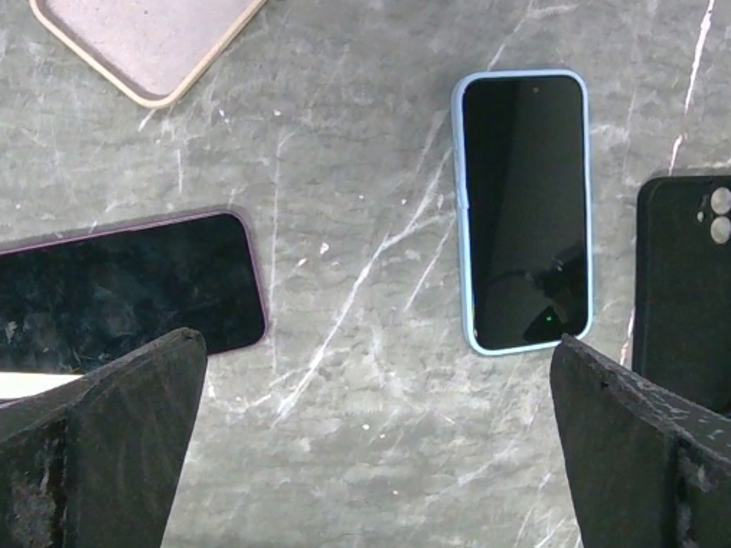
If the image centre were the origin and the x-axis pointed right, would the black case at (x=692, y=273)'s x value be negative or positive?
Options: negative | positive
positive
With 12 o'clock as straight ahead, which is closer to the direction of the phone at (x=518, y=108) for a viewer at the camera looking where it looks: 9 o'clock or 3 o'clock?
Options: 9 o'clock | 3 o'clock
3 o'clock
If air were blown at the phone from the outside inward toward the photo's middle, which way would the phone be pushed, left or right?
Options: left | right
left
